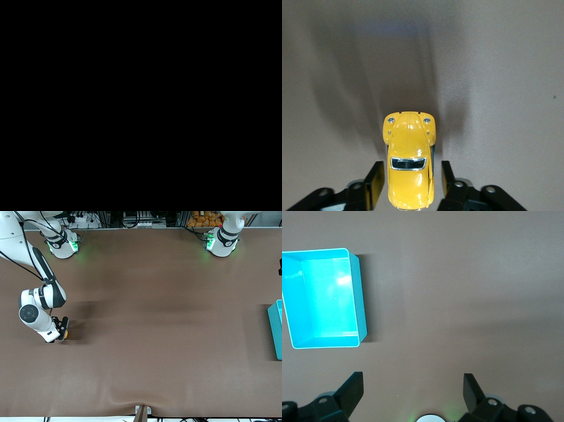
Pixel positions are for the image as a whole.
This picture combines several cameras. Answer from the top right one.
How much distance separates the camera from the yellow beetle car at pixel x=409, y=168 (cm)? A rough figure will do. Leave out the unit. 13
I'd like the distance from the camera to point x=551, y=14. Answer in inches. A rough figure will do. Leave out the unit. 5
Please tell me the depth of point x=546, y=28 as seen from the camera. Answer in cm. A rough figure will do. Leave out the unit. 14
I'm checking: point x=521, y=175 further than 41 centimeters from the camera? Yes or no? No.
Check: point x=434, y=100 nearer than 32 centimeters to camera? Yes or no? Yes.
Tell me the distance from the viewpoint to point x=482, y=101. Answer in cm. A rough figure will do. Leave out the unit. 15
